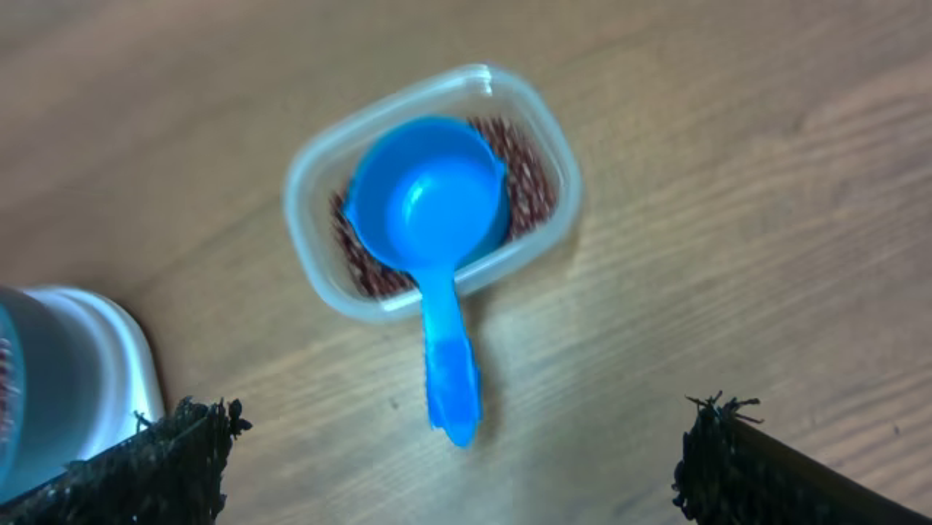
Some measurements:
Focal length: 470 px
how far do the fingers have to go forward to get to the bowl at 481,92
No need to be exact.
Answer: approx. 227 millimeters
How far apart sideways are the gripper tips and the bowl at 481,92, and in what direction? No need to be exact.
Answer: right by 10 millimeters
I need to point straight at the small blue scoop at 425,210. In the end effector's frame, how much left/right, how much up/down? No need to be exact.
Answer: left by 25 millimeters, down by 26 millimeters
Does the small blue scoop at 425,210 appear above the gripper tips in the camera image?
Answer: yes
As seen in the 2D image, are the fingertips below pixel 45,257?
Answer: yes
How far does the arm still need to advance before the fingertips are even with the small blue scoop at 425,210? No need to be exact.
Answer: approx. 217 millimeters
